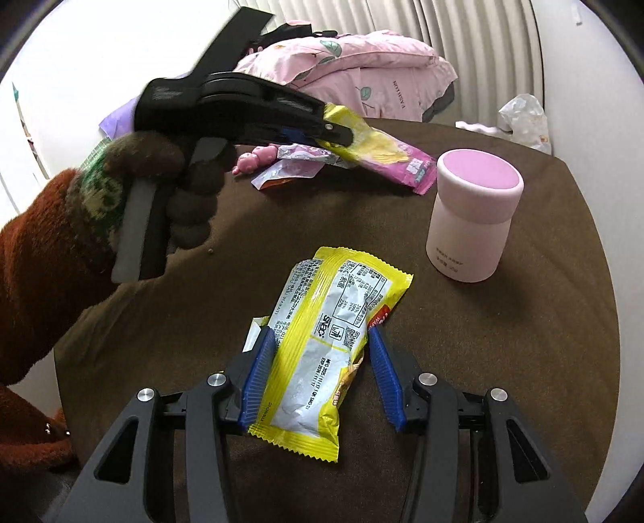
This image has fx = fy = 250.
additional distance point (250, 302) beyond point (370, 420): 59mm
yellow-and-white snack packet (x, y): (326, 350)
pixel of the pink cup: (471, 217)
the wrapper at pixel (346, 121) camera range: 203mm
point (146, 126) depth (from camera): 96mm
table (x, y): (503, 362)
